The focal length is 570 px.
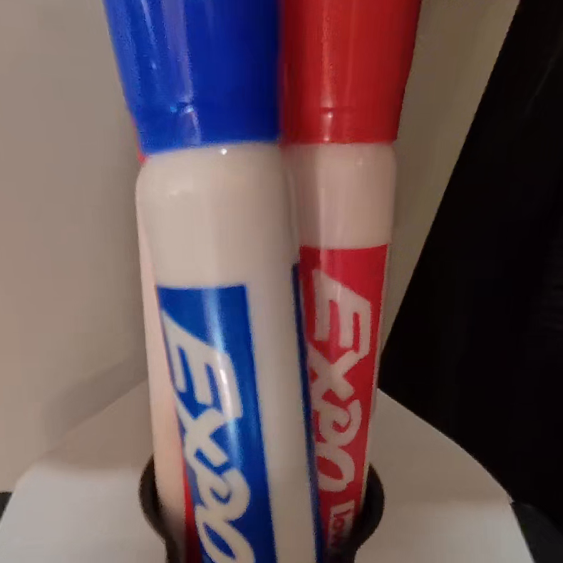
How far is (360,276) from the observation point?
0.08 metres

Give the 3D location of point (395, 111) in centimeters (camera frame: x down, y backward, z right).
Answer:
(-1.8, -7.6, 1.3)

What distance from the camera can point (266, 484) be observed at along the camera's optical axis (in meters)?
0.06

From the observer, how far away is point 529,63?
20.6cm

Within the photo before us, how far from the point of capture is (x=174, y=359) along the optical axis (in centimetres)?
6.4

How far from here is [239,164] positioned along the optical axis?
0.06 meters

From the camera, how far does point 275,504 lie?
6.4cm

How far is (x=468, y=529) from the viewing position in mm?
81

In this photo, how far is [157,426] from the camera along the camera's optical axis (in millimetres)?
79

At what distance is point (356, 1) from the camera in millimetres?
70
